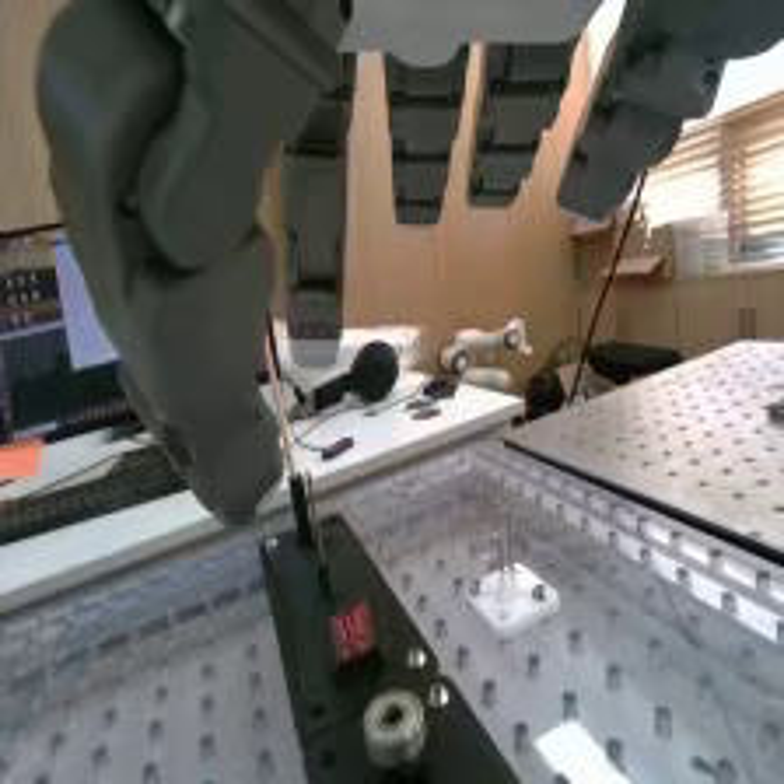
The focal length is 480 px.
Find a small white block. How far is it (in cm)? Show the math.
Position in the image: (512, 600)
Endpoints: (484, 614), (543, 582)
Apparent size = sqrt((543 - 484)^2 + (614 - 582)^2) = 67 px
Physical size: about 3.4 cm
Depth = focal length * physical size / apparent size = 480 * 3.4 / 67 = 24.4 cm
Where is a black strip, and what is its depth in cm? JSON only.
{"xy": [764, 551], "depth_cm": 26.3}
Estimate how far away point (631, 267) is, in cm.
277.7
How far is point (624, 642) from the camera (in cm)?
22.2
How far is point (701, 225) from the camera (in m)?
2.544
